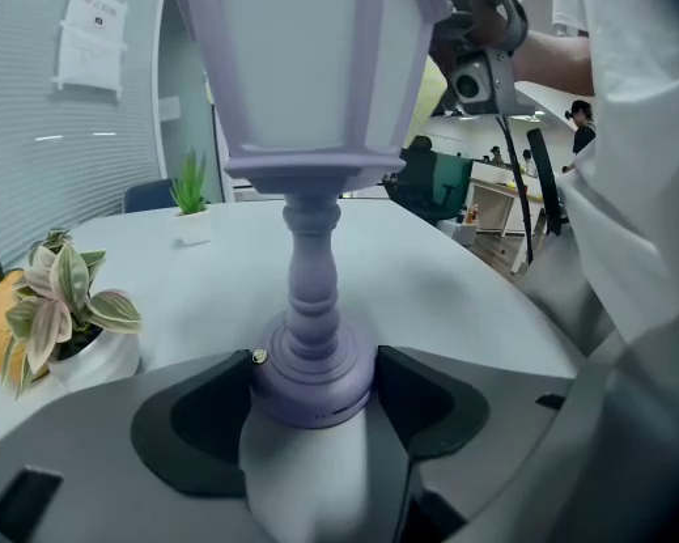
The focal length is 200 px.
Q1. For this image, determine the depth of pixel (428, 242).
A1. 0.291 m, roughly.

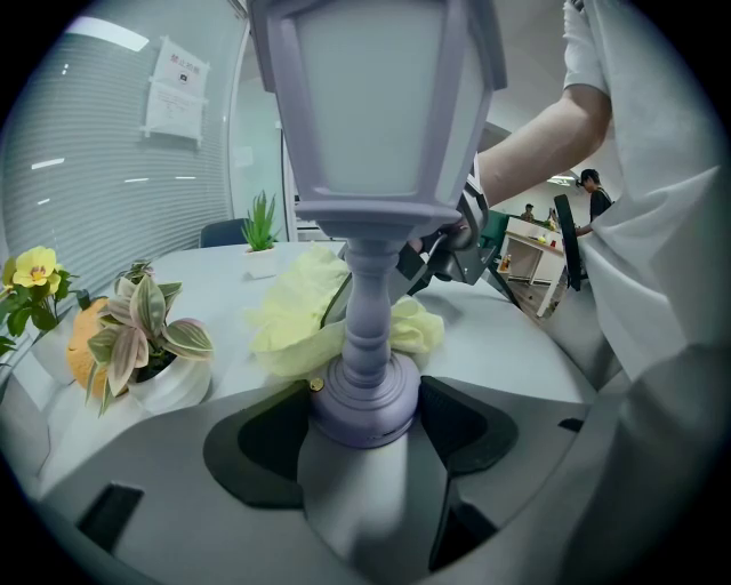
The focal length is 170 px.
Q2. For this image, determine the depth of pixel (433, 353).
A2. 0.143 m, roughly.

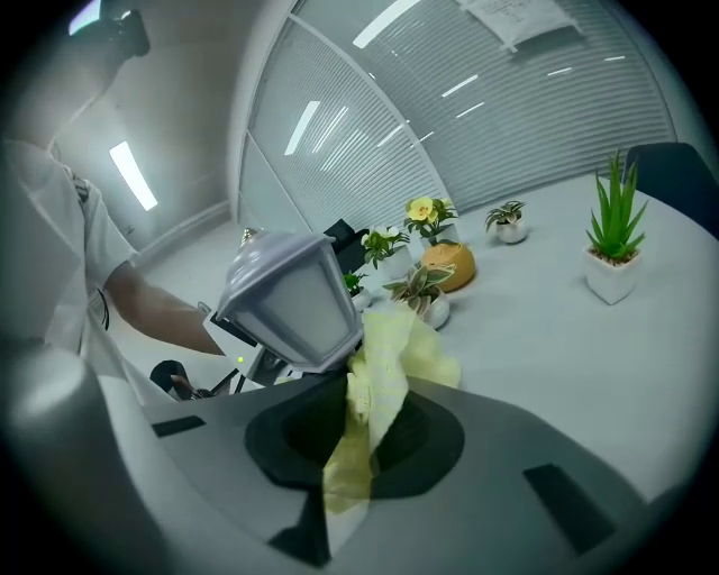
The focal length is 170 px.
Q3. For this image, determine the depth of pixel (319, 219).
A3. 1.288 m, roughly.

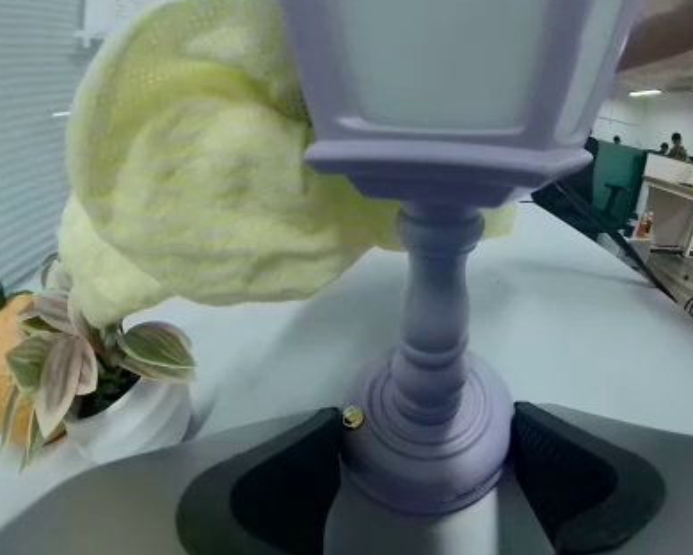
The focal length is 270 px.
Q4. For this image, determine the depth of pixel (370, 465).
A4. 0.091 m, roughly.

